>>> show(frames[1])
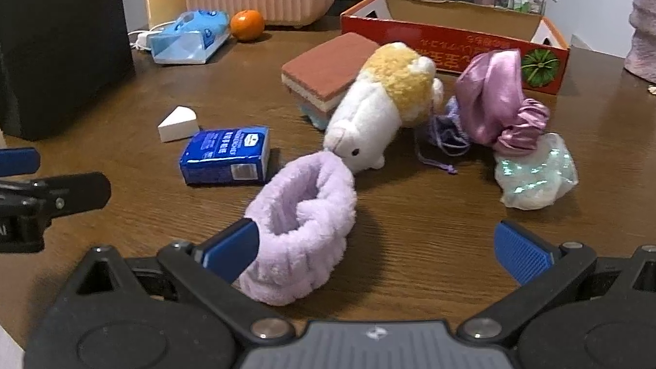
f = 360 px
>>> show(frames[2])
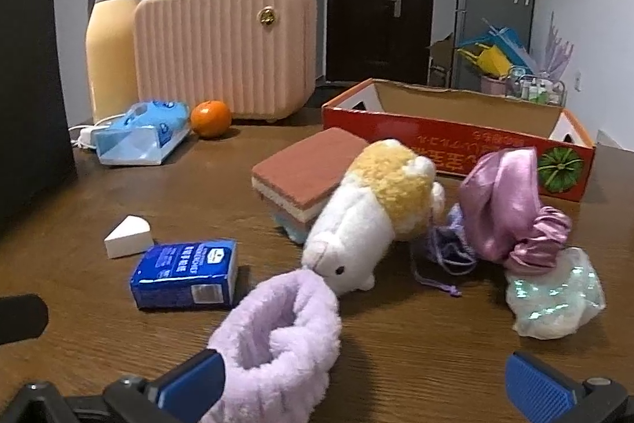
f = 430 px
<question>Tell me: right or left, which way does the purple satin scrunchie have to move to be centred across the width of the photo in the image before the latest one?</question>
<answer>Left</answer>
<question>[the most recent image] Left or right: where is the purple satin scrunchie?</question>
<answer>Right</answer>
